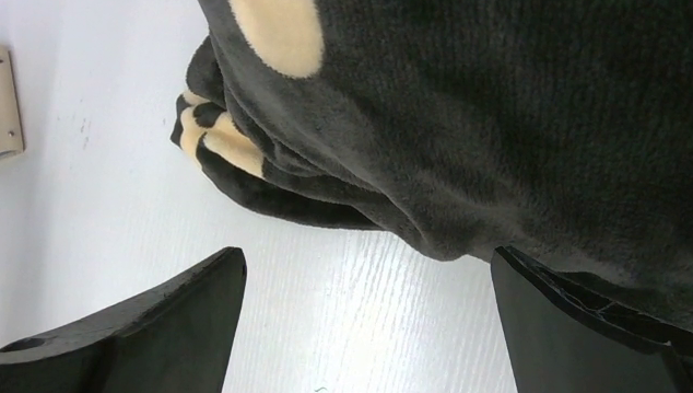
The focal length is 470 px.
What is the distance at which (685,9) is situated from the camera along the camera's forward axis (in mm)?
79

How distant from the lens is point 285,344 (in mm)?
343

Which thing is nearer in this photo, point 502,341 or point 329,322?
point 502,341

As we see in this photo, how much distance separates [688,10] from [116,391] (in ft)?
0.379

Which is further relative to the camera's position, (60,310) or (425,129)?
(60,310)

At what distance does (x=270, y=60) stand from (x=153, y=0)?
0.301m

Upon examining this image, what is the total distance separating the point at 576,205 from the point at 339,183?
15.2cm

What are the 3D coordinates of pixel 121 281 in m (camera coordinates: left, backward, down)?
(0.189, -0.408, 0.072)

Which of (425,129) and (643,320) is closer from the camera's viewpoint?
(643,320)

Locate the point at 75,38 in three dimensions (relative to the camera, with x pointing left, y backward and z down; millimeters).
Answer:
(242, -436, -141)

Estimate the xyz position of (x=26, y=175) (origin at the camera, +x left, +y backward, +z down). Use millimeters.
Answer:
(300, -458, -19)

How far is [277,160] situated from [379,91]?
13.9 cm

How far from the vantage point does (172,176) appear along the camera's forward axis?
38.9cm

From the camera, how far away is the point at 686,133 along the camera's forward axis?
9.5 cm

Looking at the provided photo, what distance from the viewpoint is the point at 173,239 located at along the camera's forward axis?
0.387 m

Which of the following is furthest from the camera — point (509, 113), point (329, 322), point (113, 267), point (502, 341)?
point (113, 267)

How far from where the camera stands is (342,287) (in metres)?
0.327

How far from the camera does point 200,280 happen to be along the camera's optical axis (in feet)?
0.367

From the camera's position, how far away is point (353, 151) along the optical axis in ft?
0.565

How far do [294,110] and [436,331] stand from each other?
0.188m

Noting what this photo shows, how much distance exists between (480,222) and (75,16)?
42.8 cm

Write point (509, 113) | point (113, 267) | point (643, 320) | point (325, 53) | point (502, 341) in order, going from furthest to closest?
point (113, 267), point (502, 341), point (325, 53), point (509, 113), point (643, 320)

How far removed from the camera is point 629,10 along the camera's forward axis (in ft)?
0.274
